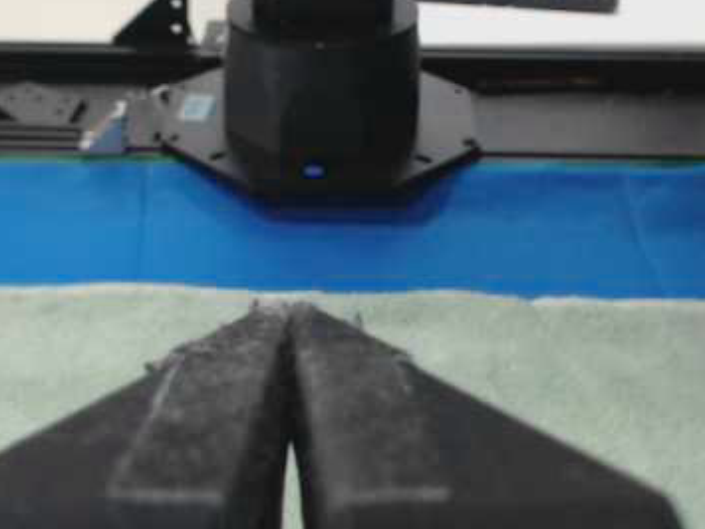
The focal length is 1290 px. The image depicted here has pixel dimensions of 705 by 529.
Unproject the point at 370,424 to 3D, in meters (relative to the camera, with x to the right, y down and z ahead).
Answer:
(0.001, 0.013, 0.108)

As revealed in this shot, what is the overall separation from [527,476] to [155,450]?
29mm

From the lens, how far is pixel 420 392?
0.385ft

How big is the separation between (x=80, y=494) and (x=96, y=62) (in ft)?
2.583

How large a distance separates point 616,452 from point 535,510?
18.16 inches

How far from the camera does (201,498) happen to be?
0.301ft

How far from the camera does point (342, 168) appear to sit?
0.709m

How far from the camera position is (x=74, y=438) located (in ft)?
0.339

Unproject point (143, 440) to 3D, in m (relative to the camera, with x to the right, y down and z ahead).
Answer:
(-0.017, 0.014, 0.103)

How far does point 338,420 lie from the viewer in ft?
0.362

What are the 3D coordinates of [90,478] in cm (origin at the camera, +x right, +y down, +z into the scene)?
(-1.9, 1.6, 9.5)

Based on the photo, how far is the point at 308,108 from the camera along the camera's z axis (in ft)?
2.269

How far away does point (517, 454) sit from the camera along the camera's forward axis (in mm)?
100

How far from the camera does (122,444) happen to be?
10.3 centimetres

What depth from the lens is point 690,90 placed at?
2.791ft

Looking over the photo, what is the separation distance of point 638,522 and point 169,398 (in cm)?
4.6
